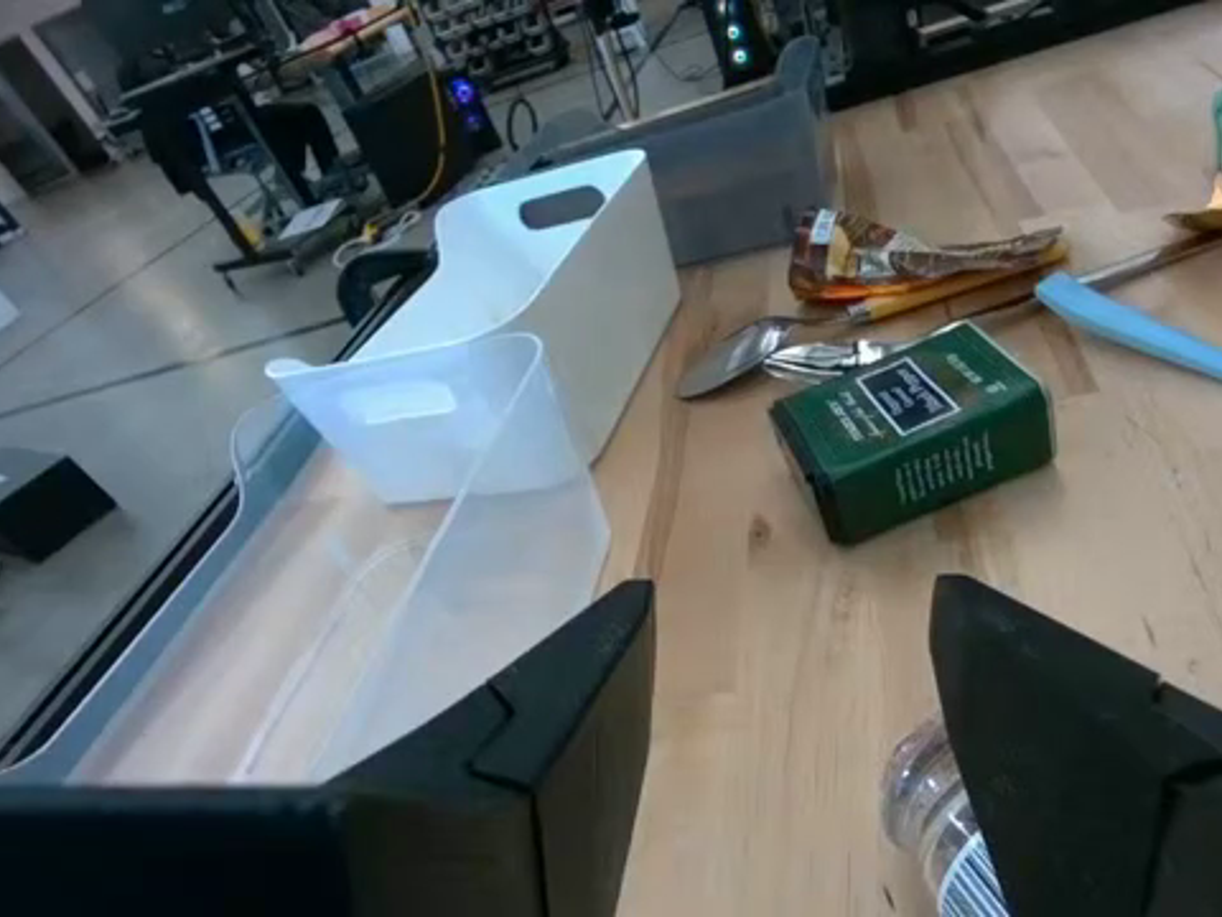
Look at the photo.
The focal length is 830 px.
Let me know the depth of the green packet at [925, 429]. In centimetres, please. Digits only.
26.5
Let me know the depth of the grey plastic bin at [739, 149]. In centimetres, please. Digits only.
46.3
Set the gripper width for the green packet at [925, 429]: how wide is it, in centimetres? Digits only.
8.2
